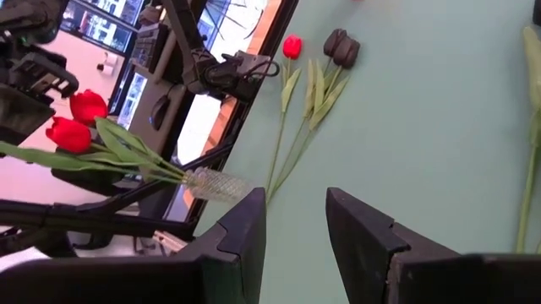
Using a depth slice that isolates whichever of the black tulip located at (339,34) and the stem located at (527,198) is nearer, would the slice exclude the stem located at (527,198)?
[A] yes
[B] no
B
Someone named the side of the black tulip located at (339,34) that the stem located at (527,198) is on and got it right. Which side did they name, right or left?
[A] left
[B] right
B
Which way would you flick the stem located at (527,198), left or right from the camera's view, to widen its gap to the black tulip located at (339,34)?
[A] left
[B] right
B
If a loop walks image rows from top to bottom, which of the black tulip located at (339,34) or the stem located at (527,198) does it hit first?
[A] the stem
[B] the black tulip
B
